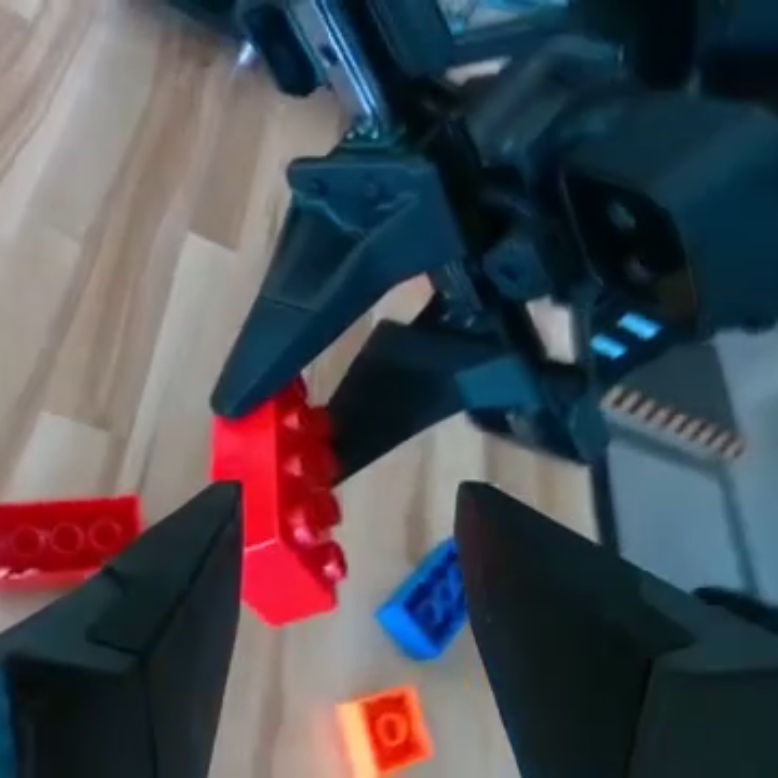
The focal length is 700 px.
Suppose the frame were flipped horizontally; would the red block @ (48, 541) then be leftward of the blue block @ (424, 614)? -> no
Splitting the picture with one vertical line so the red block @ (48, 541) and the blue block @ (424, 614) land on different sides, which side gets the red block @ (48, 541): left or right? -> left
